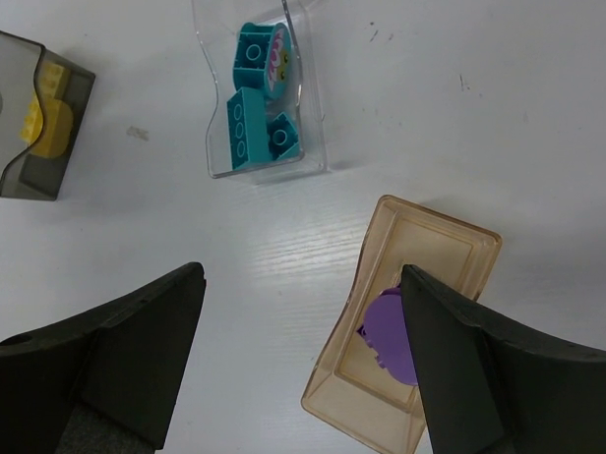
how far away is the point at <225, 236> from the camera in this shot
36.8 cm
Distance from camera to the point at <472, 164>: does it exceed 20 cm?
yes
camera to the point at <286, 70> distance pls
34.3 cm
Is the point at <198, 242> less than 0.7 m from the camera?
yes
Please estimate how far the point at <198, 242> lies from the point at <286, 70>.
18.1 cm
